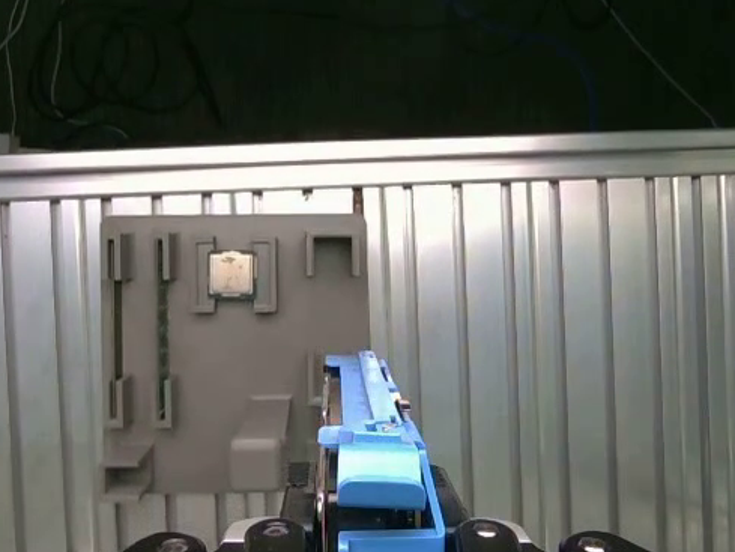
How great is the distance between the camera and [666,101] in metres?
1.322

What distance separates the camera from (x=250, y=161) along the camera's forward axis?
459mm

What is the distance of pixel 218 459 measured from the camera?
1.511 ft

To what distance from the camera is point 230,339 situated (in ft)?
1.492

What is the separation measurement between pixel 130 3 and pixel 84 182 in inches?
38.74

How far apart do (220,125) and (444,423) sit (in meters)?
0.976

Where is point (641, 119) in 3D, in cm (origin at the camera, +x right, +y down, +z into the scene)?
(60.2, -34.5, 132.1)

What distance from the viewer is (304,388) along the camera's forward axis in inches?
18.20

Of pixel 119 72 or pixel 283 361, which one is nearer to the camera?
pixel 283 361

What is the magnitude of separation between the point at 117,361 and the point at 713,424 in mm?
474

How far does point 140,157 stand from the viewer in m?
0.452

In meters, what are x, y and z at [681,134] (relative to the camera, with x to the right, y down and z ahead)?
(0.253, -0.114, 0.484)

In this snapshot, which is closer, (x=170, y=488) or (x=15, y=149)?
(x=170, y=488)

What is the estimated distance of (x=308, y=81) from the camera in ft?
4.156

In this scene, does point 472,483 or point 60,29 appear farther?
point 60,29

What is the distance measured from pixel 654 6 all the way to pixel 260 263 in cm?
126.0

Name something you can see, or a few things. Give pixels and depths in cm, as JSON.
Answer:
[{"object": "disk", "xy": [362, 393], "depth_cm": 18.2}, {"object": "ribbed metal table", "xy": [610, 387], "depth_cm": 48.6}, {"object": "grey fixture tray", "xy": [182, 342], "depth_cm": 45.2}]

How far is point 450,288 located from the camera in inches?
18.71
